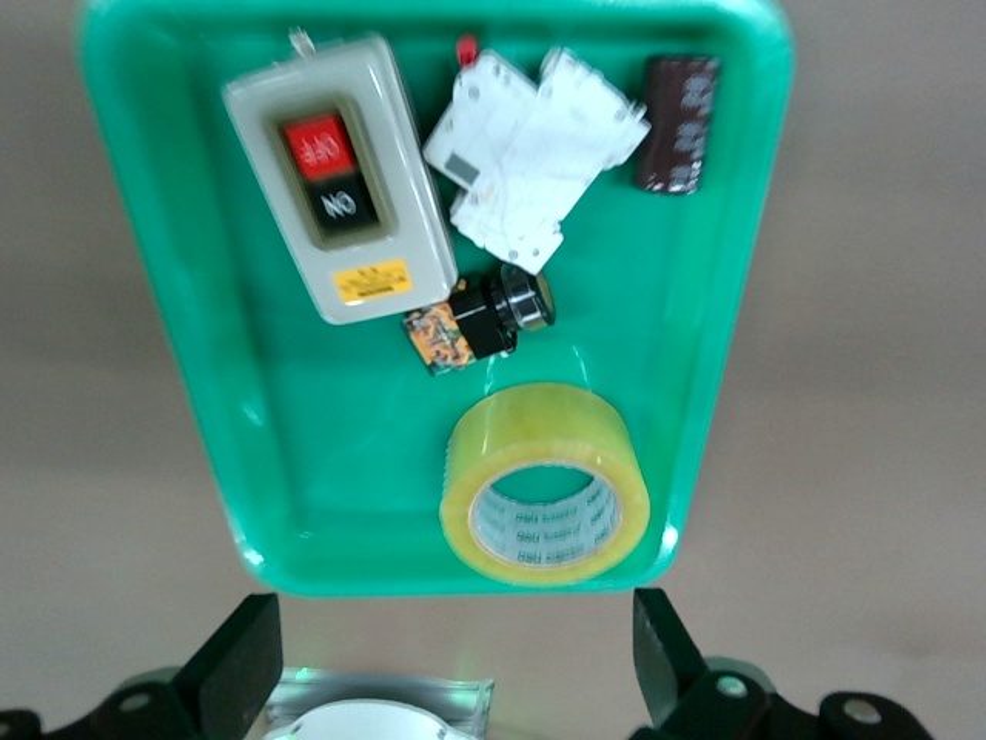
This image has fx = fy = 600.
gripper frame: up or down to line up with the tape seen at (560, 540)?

To aim directly at the tape seen at (560, 540), the end effector must shift, in its own frame, down.

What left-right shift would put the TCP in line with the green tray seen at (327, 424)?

For the green tray seen at (327, 424): 3.4 inches left.

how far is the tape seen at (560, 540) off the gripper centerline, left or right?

1.8 inches right, approximately.

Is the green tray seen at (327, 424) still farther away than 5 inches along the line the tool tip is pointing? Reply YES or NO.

YES

